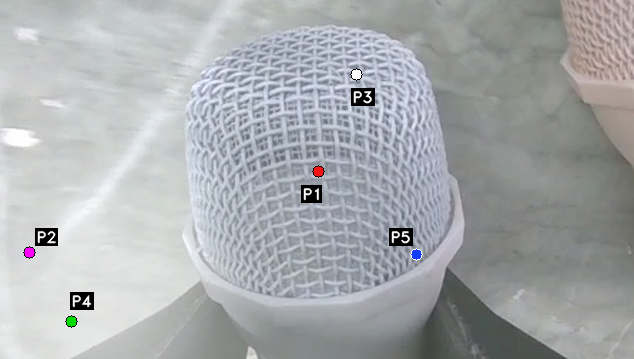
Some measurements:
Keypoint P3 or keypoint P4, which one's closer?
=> keypoint P3
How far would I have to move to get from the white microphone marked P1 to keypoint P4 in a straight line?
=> 13.6 centimetres
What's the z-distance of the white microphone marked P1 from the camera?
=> 9.5 centimetres
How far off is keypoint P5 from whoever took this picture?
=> 10.3 centimetres
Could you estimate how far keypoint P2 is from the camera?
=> 18.9 centimetres
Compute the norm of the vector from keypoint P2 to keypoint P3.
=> 13.6 centimetres
